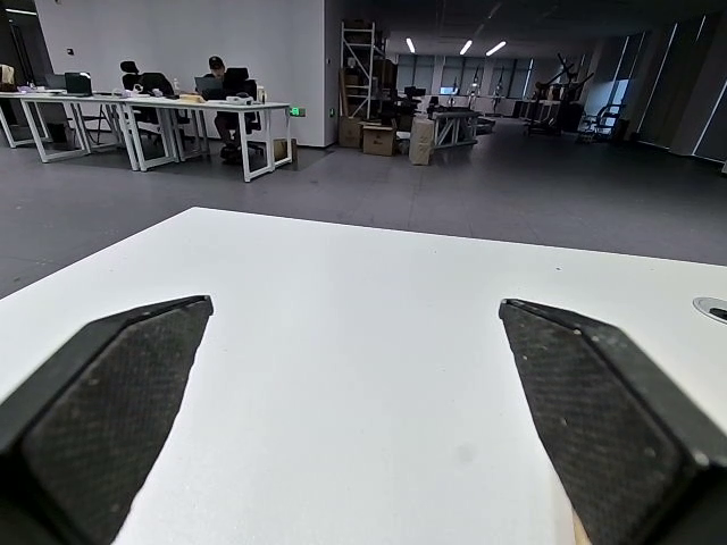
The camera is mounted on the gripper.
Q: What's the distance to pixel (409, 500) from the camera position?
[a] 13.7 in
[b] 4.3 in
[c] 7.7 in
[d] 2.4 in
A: c
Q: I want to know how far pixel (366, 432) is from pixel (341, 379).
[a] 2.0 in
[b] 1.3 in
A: a
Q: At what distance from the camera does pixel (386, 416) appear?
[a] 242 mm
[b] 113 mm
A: a
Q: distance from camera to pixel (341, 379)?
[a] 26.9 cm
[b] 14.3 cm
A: a
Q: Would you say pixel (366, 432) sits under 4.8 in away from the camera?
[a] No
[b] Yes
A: a
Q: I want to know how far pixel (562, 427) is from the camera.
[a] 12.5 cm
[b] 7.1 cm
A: b
